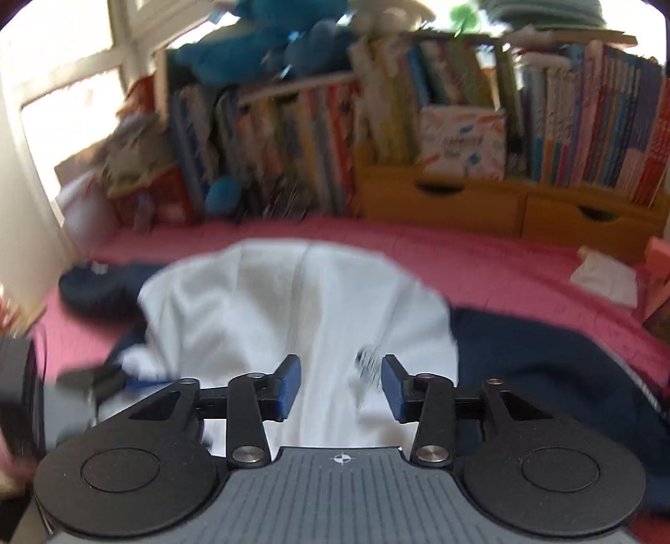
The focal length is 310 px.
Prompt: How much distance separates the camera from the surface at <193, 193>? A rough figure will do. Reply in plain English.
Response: The surface at <193, 193> sits about 22in away.

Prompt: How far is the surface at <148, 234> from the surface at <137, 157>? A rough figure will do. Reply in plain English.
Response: Approximately 8in.

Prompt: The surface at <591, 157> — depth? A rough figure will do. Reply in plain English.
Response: Around 12in.

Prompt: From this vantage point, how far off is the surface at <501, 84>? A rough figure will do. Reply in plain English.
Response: I'd say 13in.

